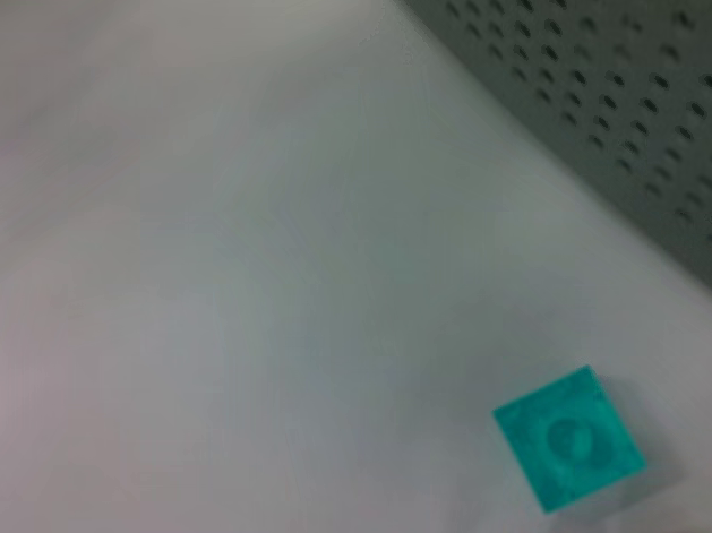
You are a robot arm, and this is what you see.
Operator: I'm trying to tell which is farther from the camera, the spot at pixel (487, 419) or the spot at pixel (26, 312). Reply in plain English.
Robot: Of the spot at pixel (487, 419) and the spot at pixel (26, 312), the more remote from the camera is the spot at pixel (26, 312).
Operator: I'm trying to tell which is farther from the camera, the spot at pixel (273, 497) or the spot at pixel (96, 225). Reply in plain English.
Robot: Of the spot at pixel (273, 497) and the spot at pixel (96, 225), the more remote from the camera is the spot at pixel (96, 225).
Operator: I'm trying to tell which is farther from the camera, the spot at pixel (153, 466) or the spot at pixel (222, 51). Reply in plain English.
Robot: Of the spot at pixel (153, 466) and the spot at pixel (222, 51), the more remote from the camera is the spot at pixel (222, 51).
Operator: Report the depth value at the spot at pixel (413, 311). Give it in centimetres. Reply in plain English.
Robot: In camera coordinates, the spot at pixel (413, 311) has a depth of 23.0 centimeters.
